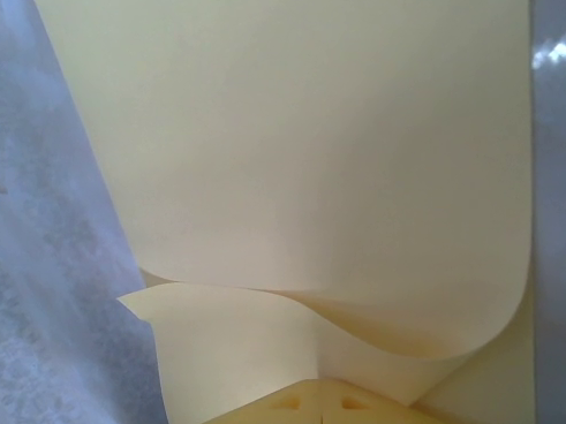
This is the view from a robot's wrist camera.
(1) For the fingers to point straight at the paper seen at <307, 120>, how much horizontal and vertical travel is needed?
Solution: left: 0.3 cm, up: 5.8 cm
(2) Report the depth value at the paper seen at <307, 120>.
Solution: 6.8 cm
